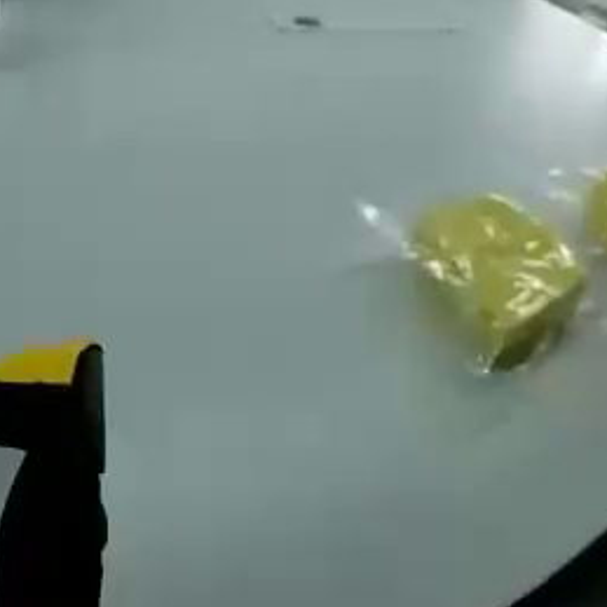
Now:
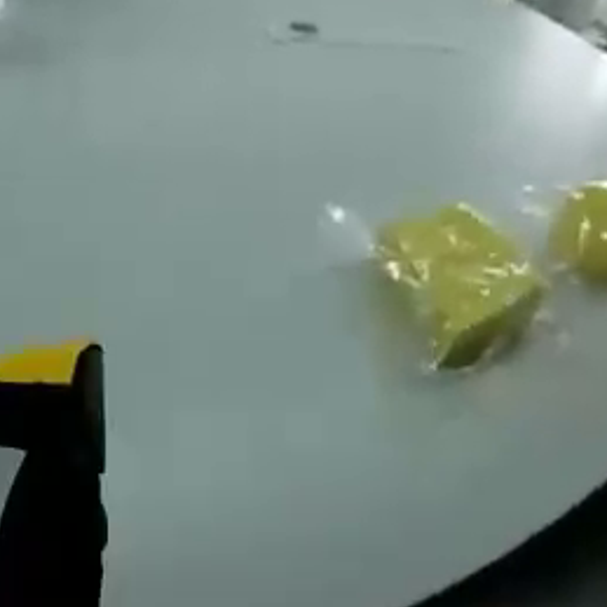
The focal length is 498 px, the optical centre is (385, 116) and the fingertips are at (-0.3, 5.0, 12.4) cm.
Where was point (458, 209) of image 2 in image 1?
[492, 200]
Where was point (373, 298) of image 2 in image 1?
[411, 297]
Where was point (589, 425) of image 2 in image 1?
out of view
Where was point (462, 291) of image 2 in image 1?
[507, 287]
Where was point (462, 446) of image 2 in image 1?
[517, 446]
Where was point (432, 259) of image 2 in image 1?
[471, 253]
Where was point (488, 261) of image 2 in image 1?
[527, 252]
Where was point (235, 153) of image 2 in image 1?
[249, 151]
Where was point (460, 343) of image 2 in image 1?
[511, 341]
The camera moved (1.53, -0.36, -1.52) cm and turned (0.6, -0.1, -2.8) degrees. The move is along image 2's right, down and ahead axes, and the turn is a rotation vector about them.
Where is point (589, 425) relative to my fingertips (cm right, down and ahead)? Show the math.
In image 1: out of view, so can't triangulate
Depth ≈ 23.1 cm
Right of the camera ≈ 11.8 cm
Down from the camera ≈ 18.0 cm
Offset = (right, down, depth) - fingertips = (11.8, 18.0, 23.1) - (-0.3, 5.0, 12.4) = (12.1, 13.0, 10.7) cm
If I closed now, would that point be between the fingertips? no
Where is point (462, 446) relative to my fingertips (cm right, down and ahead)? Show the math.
In image 1: (517, 446)
Lens distortion: too large to triangulate
Depth ≈ 20.9 cm
Right of the camera ≈ 3.9 cm
Down from the camera ≈ 16.7 cm
Offset = (right, down, depth) - fingertips = (3.9, 16.7, 20.9) - (-0.3, 5.0, 12.4) = (4.2, 11.7, 8.5) cm
If I closed now, would that point be between the fingertips? no
